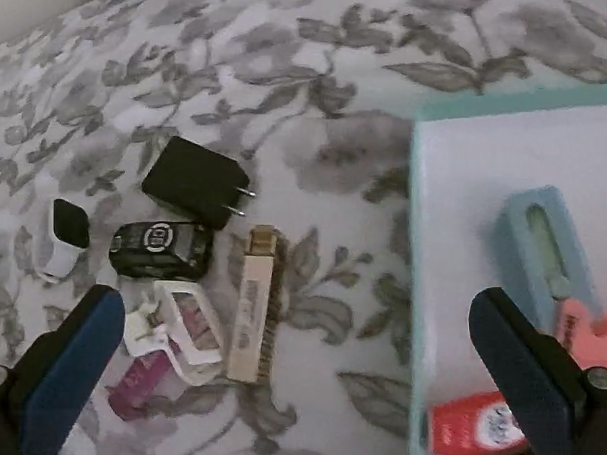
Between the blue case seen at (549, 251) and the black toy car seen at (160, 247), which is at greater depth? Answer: black toy car
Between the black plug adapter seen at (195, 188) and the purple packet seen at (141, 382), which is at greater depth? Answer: black plug adapter
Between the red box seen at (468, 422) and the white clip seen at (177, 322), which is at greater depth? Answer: white clip
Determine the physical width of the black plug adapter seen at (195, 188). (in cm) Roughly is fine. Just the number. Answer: 4
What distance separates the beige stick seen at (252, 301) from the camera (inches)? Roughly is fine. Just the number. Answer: 8
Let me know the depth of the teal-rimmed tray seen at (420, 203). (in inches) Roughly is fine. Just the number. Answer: 8
